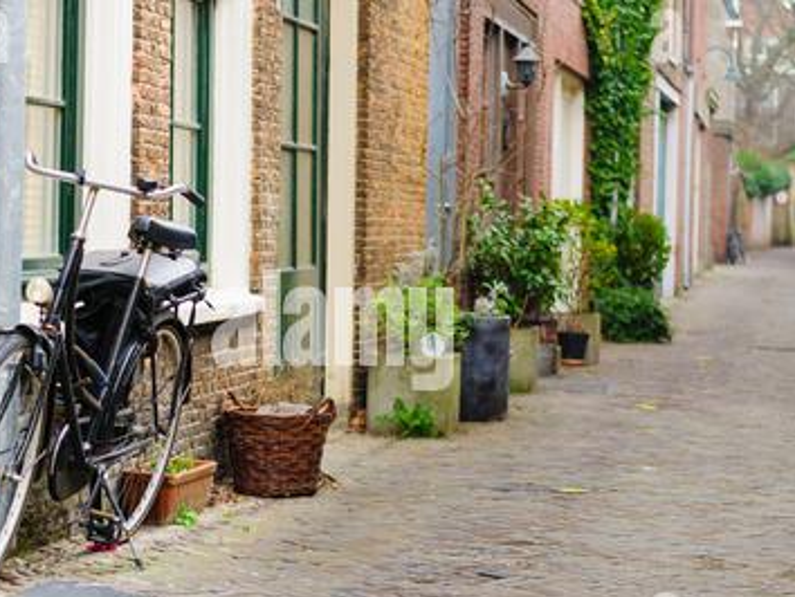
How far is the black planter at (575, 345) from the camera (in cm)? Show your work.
Opposite edges: (573, 331), (573, 363)
True size: about 29.9 cm
Apparent size = 363 - 331 = 32 px
Focal length: about 1840 px
Depth = focal length * true size / apparent size = 1840 * 29.9 / 32 = 1719.2 cm
